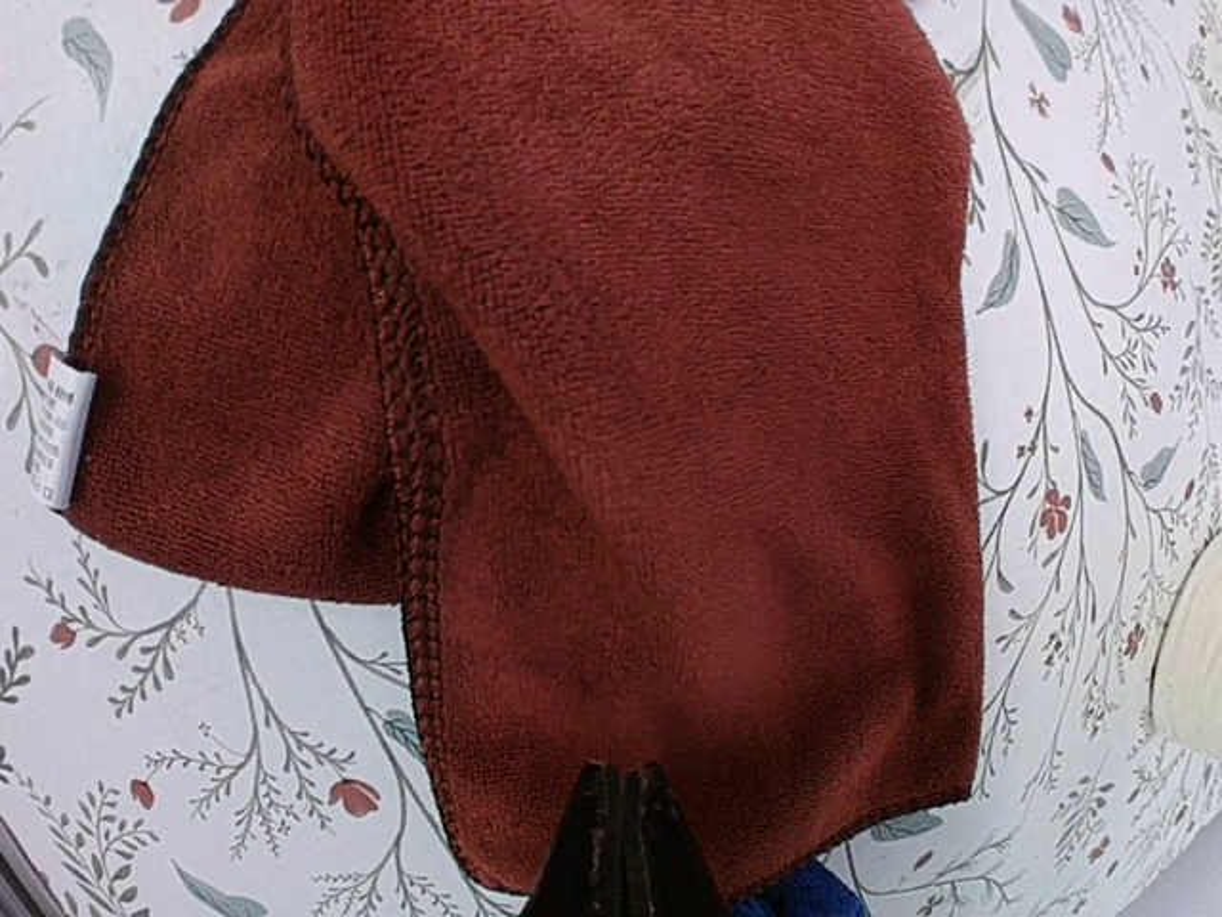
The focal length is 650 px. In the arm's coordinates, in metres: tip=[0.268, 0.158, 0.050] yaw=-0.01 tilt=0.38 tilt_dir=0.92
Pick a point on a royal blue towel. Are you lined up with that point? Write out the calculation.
Royal blue towel: at (808, 893)
Where the gripper would land: (587, 705)
Error right in the image ≈ 0.051 m
Error up in the image ≈ -0.060 m
Image right, in the arm's axes = (cos(yaw), sin(yaw)) = (cos(-0.01), sin(-0.01)) = (1.000, -0.010)
Image up, in the arm's axes = (-sin(yaw), cos(yaw)) = (0.010, 1.000)
Move = error right × image right + error up × image up = 0.051 × (1.000, -0.010) + (-0.060) × (0.010, 1.000) = (0.050, -0.061) m
Target = tip + move = (0.268, 0.158) + (0.050, -0.061) = (0.318, 0.097) m
Length of the move = √(0.050² + (-0.061)²) = 0.079 m
Lined up (within 0.02 m)? 0.079 ≥ 0.02, so no
